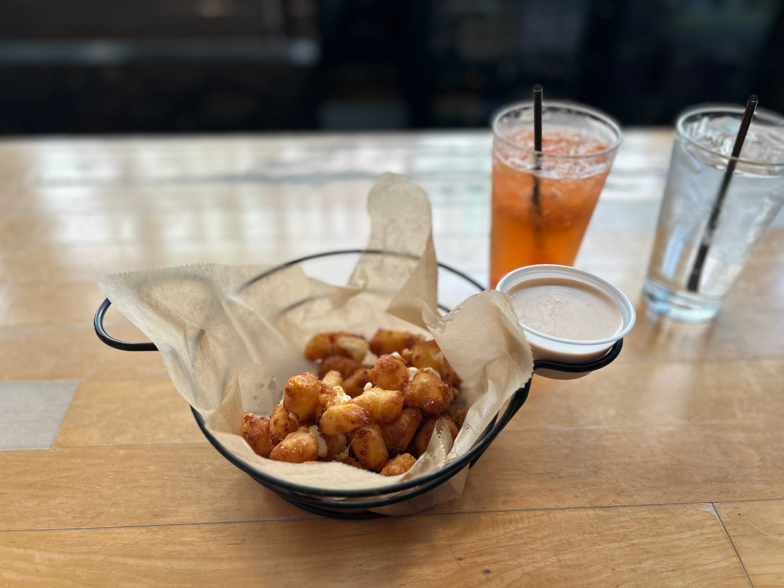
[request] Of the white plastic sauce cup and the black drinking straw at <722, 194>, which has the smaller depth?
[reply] white plastic sauce cup
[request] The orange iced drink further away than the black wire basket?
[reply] Yes
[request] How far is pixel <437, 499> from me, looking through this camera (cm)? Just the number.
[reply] 52.3
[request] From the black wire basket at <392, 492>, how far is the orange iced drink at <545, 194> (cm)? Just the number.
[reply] 24.5
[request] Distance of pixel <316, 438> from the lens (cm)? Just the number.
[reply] 51.3
